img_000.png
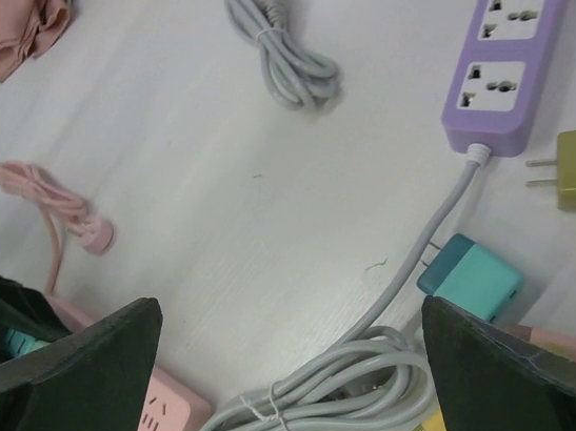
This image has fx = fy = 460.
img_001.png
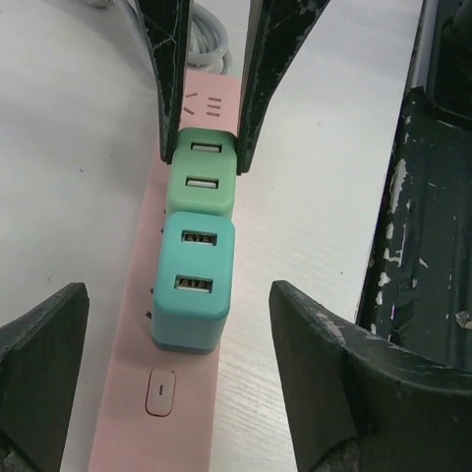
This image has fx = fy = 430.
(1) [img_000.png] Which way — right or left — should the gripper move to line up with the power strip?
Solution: right
